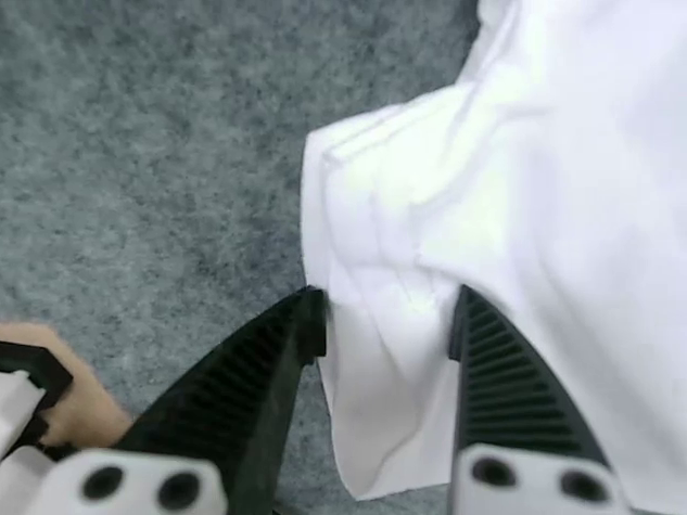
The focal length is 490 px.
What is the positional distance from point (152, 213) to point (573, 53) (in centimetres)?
9.3

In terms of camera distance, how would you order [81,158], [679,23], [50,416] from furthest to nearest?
[50,416]
[81,158]
[679,23]

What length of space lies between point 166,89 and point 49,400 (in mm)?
105

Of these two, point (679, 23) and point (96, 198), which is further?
point (96, 198)

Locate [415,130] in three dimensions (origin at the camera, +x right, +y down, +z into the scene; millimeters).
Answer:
(14, -25, 98)

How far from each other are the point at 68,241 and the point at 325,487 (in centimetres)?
10.8

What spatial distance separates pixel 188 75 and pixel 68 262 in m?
0.06

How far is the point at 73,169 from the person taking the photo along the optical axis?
0.11 meters

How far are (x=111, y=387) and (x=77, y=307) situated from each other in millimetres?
30

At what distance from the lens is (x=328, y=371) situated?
5.34 inches

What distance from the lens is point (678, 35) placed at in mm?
85

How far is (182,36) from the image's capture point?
3.63 inches

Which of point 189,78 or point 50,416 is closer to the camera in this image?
point 189,78

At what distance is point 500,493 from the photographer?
0.07 metres

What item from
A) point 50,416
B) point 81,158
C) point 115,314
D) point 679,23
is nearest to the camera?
point 679,23

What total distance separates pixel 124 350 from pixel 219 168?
6.6 cm

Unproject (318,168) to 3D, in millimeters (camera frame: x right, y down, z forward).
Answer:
(-5, -19, 104)

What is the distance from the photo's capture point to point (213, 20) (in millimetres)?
90

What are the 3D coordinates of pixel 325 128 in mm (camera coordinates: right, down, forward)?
(-4, -26, 99)

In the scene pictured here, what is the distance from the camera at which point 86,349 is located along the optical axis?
139 mm

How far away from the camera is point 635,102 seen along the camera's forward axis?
9.2 centimetres

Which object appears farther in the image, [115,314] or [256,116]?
[115,314]

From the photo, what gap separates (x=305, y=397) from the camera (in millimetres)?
142
